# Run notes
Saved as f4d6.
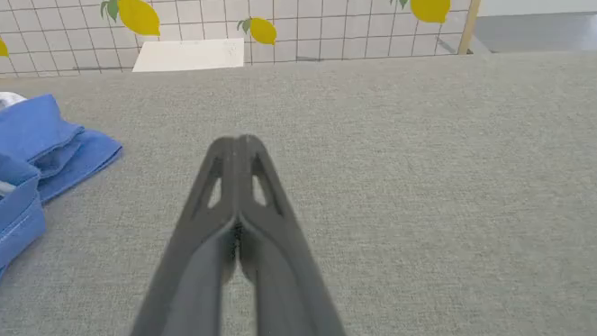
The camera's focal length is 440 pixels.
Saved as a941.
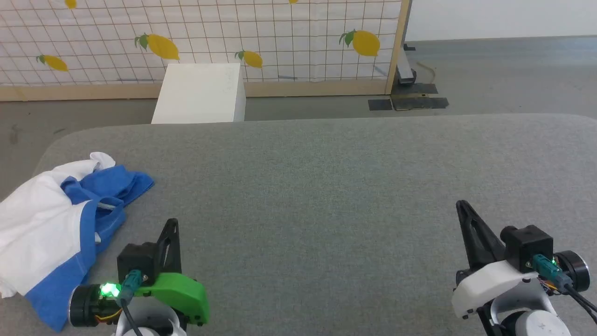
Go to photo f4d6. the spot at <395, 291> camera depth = 9.9 inches
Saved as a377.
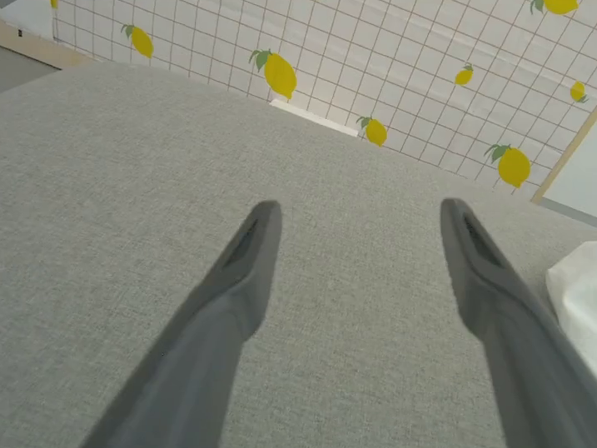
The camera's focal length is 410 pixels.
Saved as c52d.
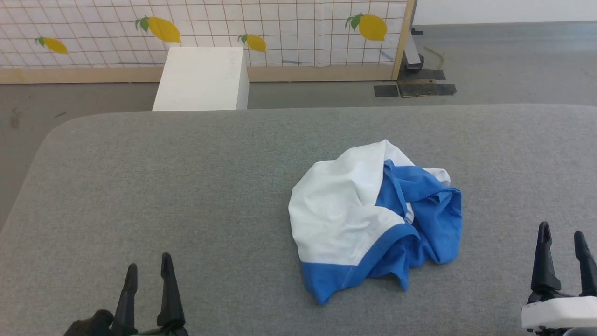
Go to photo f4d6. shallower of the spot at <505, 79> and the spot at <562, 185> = the spot at <562, 185>
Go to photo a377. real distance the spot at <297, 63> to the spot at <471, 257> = 35.6 inches
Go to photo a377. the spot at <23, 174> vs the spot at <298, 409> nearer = the spot at <298, 409>
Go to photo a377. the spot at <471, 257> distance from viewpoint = 3.6 inches
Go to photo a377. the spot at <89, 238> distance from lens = 10.1 inches
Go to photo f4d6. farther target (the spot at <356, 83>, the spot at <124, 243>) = the spot at <356, 83>
